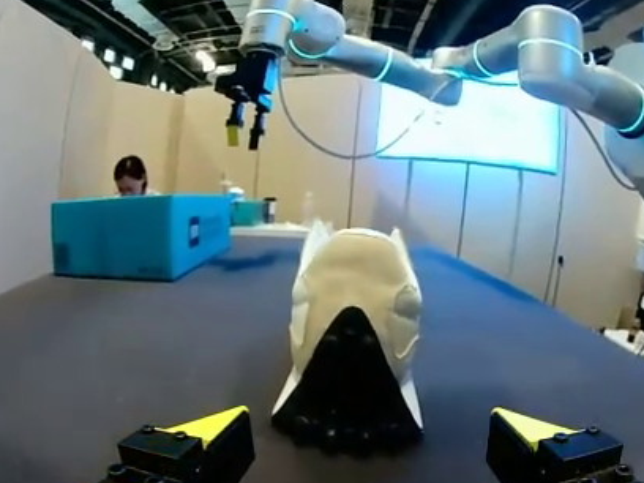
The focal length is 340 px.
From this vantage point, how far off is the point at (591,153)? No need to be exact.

190 centimeters

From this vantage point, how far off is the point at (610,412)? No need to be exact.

16 centimeters

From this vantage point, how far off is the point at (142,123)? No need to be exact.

239 centimeters

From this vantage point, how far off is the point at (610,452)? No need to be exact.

5 centimeters

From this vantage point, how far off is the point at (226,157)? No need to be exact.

266 centimeters

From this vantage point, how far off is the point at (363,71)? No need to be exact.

74 centimeters

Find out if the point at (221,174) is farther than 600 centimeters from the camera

no

